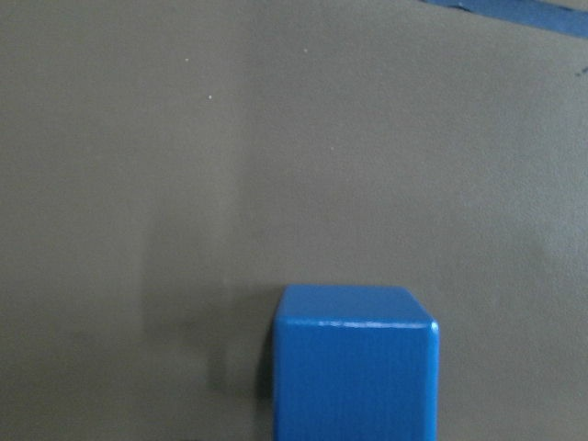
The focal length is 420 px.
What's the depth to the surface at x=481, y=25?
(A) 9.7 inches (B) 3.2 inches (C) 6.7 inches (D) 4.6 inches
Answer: C
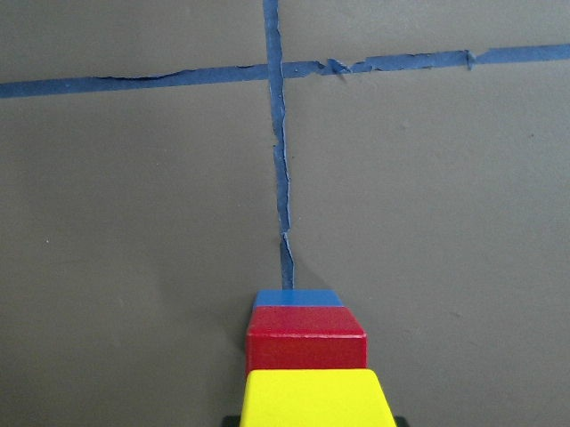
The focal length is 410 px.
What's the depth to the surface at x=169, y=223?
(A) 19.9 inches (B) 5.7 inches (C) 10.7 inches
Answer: C
